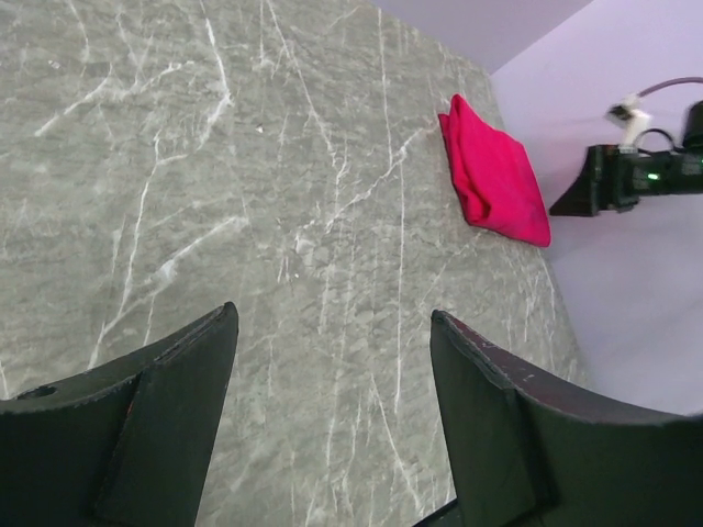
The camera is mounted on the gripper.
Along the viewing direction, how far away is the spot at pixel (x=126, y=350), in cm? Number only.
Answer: 29.9
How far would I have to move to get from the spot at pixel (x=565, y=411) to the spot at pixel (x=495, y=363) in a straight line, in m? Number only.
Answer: 0.030
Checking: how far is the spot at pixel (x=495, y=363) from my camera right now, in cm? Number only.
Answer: 9.5
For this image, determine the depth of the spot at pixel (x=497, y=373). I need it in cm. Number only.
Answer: 8.9
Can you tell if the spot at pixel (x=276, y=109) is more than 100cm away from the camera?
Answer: No
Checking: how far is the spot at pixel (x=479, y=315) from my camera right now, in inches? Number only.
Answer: 23.5
